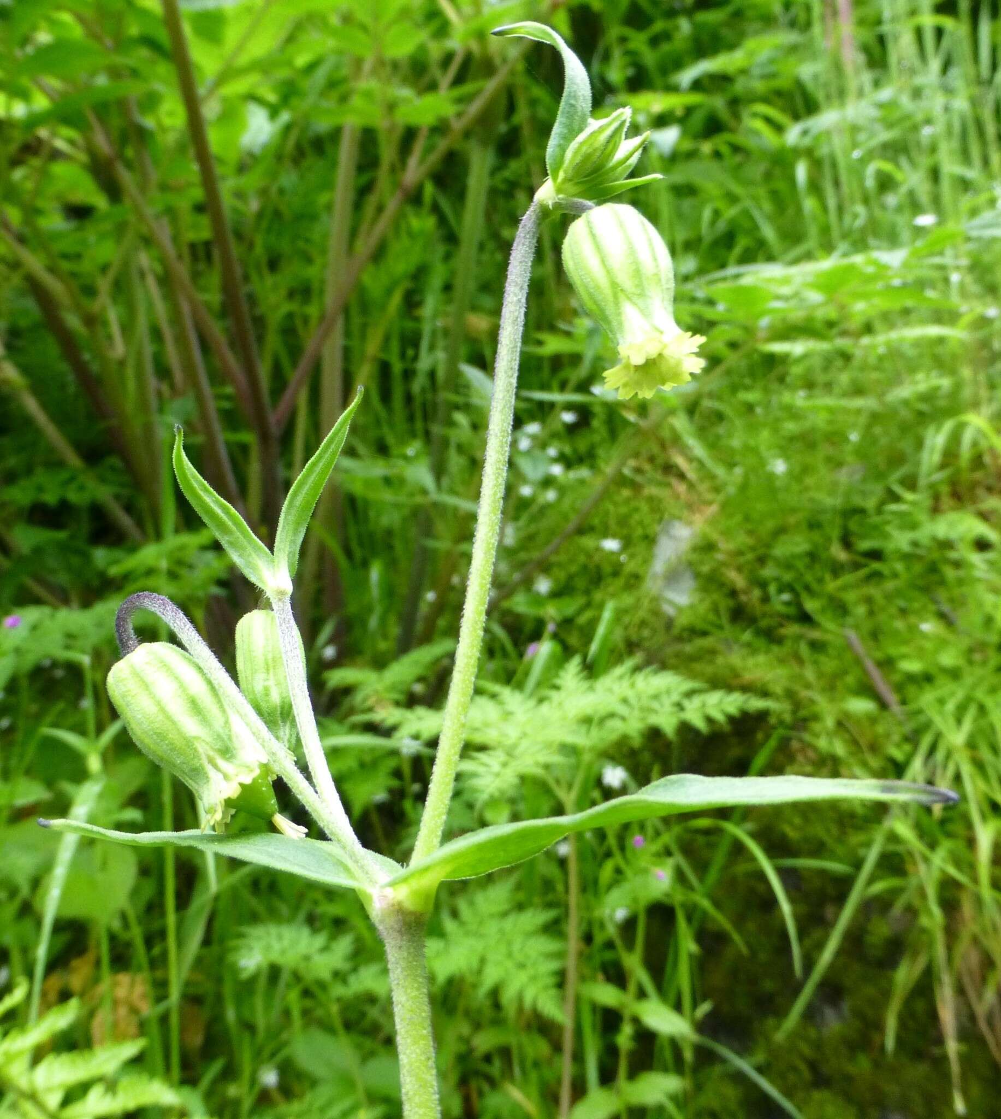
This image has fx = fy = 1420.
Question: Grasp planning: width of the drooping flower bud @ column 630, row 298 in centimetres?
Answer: I'd put it at 1.1 cm.

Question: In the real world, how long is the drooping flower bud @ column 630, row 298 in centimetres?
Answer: My estimate is 2.5 cm.

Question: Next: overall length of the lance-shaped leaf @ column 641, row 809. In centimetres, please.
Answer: Somewhere around 6.0 cm.

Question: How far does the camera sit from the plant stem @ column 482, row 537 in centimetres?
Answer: Looks like 16.6 cm.

